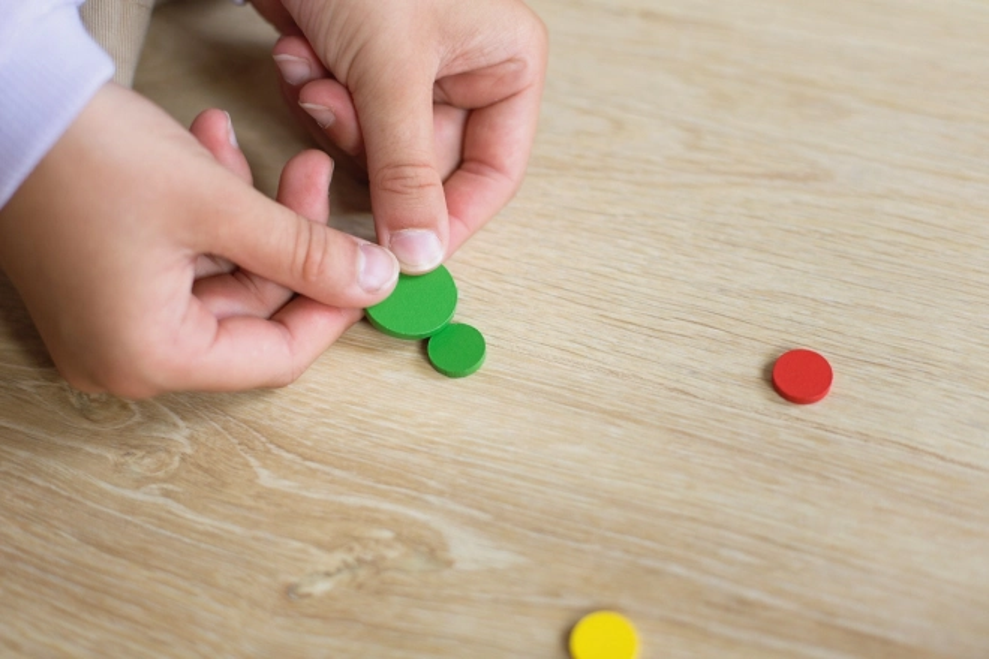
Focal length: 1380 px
Depth of the red disc @ (802, 376) from the viewer, in cm? Roughly is fine. Just the number.
34
